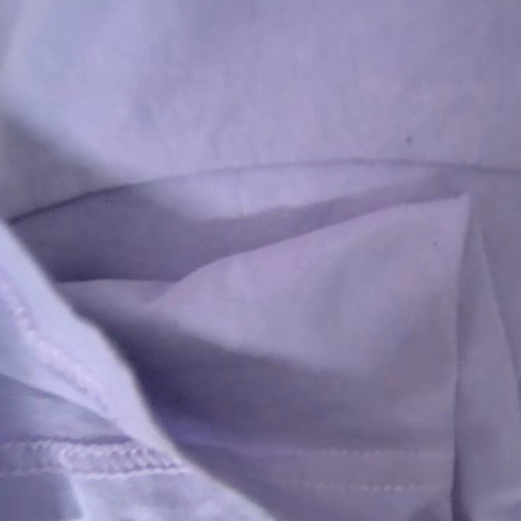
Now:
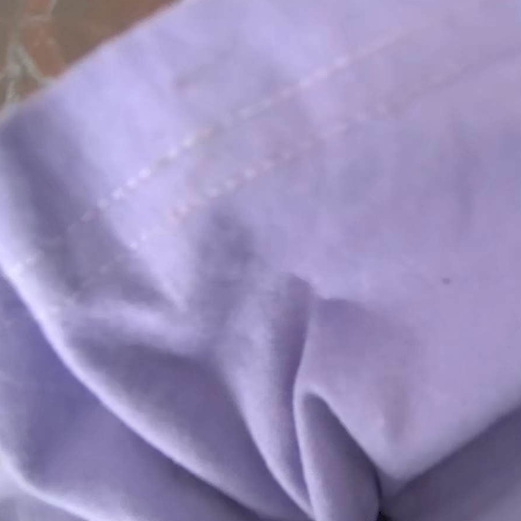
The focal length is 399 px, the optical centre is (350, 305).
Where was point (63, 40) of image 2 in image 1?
out of view
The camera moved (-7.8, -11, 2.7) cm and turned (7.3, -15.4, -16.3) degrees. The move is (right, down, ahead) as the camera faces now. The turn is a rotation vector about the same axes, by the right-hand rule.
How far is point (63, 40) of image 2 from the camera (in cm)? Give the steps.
Same point in image 1: out of view, so can't triangulate
Depth by eye ≈ 14.0 cm
